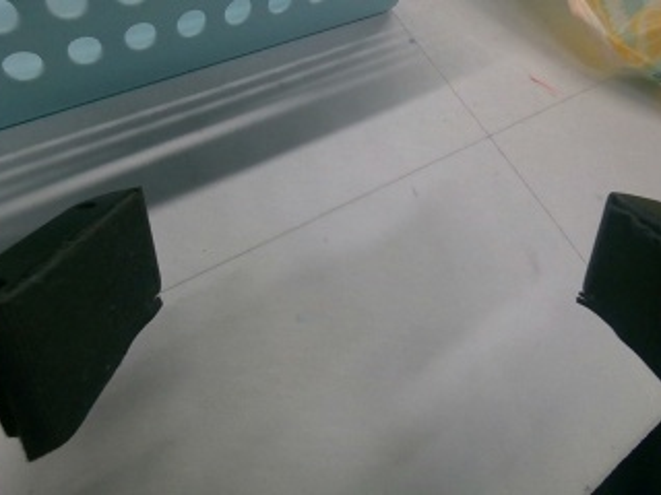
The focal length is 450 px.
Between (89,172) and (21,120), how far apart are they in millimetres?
24

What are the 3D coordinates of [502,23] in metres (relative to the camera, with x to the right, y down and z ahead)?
(0.076, -0.099, 0.196)

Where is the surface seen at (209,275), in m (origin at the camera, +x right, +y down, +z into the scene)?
(-0.034, 0.008, 0.127)

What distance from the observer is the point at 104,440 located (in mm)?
107

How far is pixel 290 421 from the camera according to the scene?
11.7 centimetres

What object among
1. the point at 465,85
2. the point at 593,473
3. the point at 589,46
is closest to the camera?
the point at 593,473

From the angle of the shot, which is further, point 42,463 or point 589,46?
point 589,46

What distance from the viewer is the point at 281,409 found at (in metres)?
0.118

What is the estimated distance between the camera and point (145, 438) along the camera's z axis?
0.109m

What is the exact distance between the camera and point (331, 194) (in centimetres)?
14.5

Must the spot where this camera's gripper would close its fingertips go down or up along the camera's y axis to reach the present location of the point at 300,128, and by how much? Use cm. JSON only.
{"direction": "up", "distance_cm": 3.6}

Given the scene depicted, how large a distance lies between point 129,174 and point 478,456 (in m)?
0.129

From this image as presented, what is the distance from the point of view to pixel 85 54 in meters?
0.119

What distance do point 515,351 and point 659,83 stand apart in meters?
0.157

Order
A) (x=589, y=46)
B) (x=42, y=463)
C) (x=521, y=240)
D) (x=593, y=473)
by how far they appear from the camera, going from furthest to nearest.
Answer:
(x=589, y=46) → (x=521, y=240) → (x=593, y=473) → (x=42, y=463)

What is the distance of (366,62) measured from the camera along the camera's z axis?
170mm

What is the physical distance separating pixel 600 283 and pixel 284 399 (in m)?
0.080

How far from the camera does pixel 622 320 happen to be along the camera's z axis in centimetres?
7.8

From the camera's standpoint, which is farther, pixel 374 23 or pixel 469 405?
pixel 374 23

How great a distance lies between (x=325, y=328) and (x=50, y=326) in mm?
77

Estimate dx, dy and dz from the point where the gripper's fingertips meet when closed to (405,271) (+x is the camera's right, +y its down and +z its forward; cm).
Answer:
(1.6, 1.2, 3.3)

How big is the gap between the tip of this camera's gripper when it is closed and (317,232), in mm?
33

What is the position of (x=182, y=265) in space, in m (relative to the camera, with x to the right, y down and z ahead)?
(-0.041, 0.005, 0.127)

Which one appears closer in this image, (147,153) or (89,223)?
(89,223)

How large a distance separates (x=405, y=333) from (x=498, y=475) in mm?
46

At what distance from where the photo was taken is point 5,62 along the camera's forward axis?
109 millimetres

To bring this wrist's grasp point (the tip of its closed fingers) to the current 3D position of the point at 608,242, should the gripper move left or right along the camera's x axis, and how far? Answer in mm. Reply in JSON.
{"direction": "right", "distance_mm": 43}
